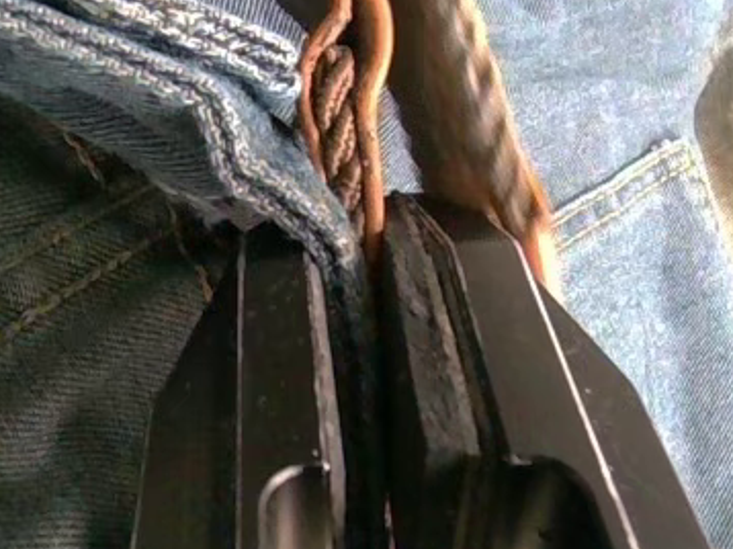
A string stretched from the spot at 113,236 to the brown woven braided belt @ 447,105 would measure 55 mm.
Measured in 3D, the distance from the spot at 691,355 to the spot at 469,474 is 187 mm.
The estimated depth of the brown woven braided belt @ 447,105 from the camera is 88 mm.
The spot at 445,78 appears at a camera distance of 87 mm.
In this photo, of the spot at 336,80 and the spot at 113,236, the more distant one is the spot at 113,236.
